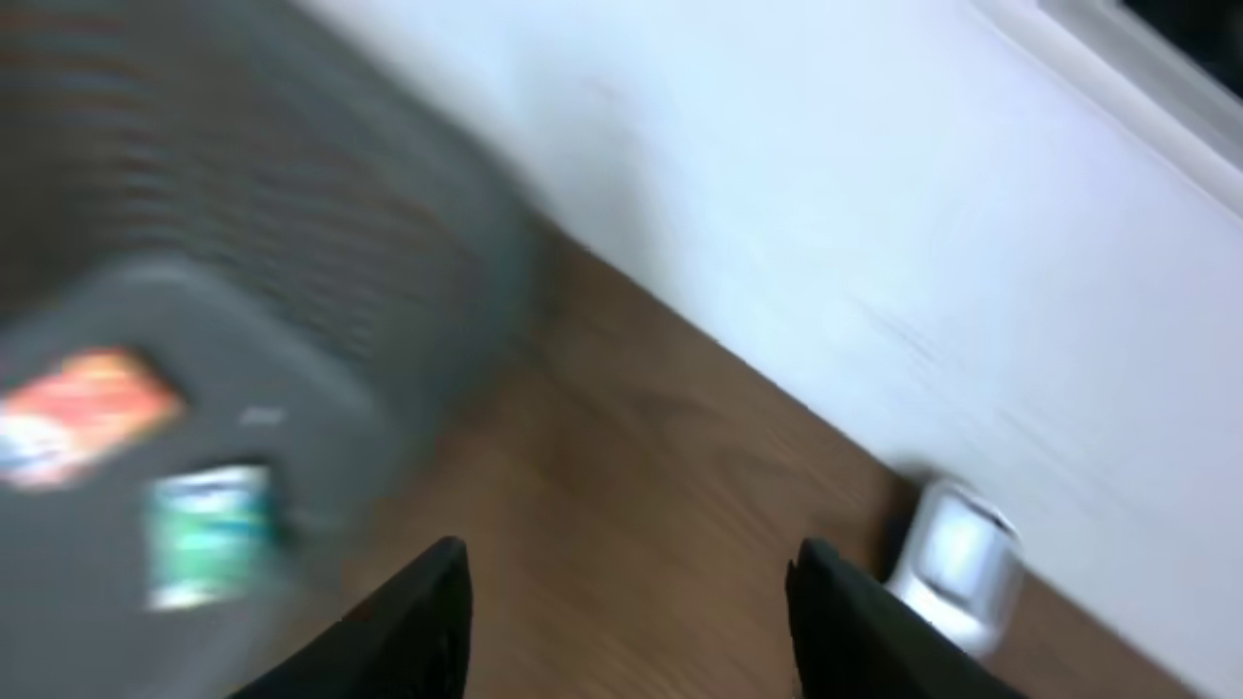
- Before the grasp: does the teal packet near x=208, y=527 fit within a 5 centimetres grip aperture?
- no
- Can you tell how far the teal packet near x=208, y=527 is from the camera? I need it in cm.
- 35.7 centimetres.
